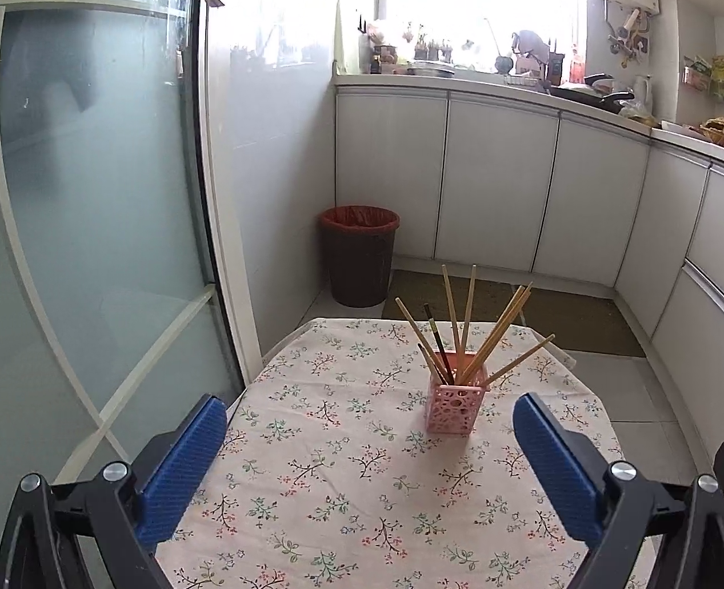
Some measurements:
> What's the camera depth reading for the point at (335, 66)?
1: 1.560 m
2: 2.306 m
3: 1.056 m
4: 3.409 m
3
> How far is the point at (382, 242) from me, looking through this camera?
1: 0.571 m
2: 4.213 m
3: 1.112 m
4: 2.164 m
3
> How far is the point at (364, 67) from where the picture was taken?
1: 2.993 m
2: 0.886 m
3: 1.995 m
4: 1.330 m
4
